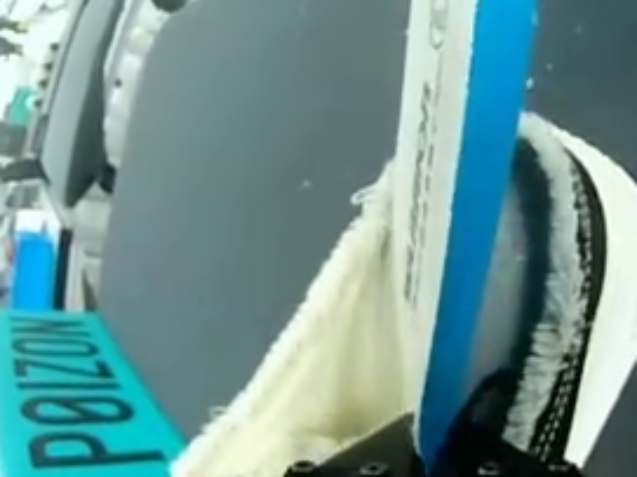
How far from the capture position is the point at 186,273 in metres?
0.377

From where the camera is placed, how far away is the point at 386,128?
0.726 ft

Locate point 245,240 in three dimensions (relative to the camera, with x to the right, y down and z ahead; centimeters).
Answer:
(-4.6, 0.1, 30.8)

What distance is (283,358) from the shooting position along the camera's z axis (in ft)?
0.434

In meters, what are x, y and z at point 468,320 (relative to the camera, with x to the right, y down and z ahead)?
(0.025, 0.014, 0.080)

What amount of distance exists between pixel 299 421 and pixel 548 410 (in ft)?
0.214

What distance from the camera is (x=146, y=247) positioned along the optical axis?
464mm

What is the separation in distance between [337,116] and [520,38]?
0.190 meters

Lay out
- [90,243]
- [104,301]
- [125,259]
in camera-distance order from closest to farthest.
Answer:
[125,259], [104,301], [90,243]

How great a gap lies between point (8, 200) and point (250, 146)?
536.4 centimetres

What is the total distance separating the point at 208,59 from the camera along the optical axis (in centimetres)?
41.6

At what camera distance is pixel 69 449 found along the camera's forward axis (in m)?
0.303

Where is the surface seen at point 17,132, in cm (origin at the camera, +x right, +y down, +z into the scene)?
(-271.4, -90.0, 373.9)

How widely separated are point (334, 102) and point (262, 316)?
126 mm

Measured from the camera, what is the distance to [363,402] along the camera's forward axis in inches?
5.04

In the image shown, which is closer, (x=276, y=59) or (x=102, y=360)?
(x=276, y=59)

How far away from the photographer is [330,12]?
0.276m

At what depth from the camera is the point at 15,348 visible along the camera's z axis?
43.5cm

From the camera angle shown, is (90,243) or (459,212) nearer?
(459,212)

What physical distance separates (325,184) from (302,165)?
0.085ft

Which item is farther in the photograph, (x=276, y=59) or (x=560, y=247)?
(x=276, y=59)

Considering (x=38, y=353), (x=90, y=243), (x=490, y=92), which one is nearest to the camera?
(x=490, y=92)
